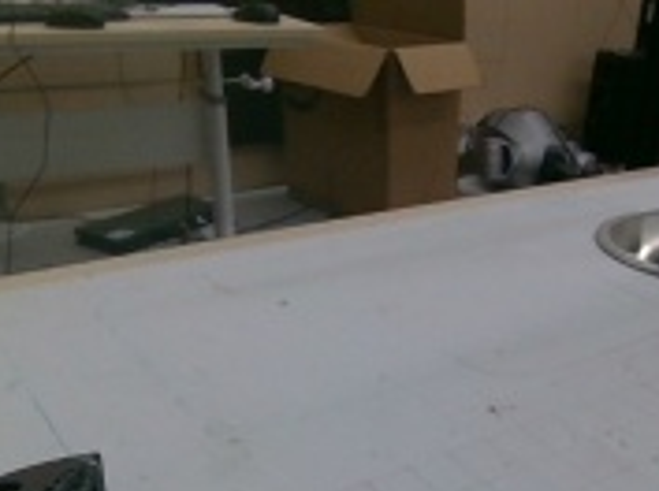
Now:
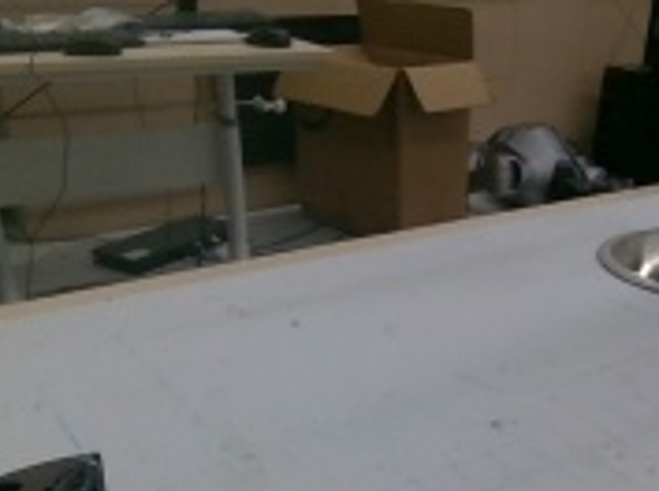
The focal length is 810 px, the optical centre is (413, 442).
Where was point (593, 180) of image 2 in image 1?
[583, 165]
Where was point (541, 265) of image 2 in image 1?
[538, 247]
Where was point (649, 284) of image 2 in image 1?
[648, 267]
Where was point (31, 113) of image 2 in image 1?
[12, 87]
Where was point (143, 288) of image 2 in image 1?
[125, 264]
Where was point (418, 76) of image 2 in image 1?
[409, 56]
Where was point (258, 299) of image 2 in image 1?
[245, 277]
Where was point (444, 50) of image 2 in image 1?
[436, 30]
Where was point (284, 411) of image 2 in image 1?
[272, 393]
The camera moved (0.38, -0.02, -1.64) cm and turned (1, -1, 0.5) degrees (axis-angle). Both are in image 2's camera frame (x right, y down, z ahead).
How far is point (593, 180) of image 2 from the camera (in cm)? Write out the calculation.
Match in image 1: (583, 165)
Lens distortion: small
With the camera's turn undone = (583, 165) rotated by (-1, 1, -0.5) degrees = (594, 178)
Disparity in y = 178 − 180 = -2 px, too small to triangulate
Depth by eye ≈ 251.9 cm
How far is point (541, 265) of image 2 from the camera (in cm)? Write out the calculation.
Match in image 1: (538, 247)
Lens distortion: small
With the camera's turn undone = (538, 247) rotated by (-1, 1, -0.5) degrees = (550, 260)
Disparity in x = 550 − 541 = 9 px, too small to triangulate
Depth by eye ≈ 56.7 cm
